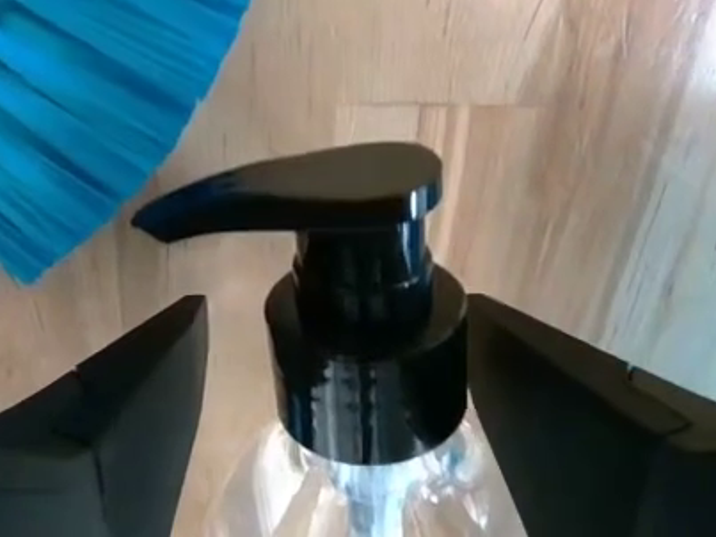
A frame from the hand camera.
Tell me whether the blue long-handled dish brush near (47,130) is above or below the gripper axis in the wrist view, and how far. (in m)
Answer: 0.040 up
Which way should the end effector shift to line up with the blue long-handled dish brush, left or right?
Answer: left
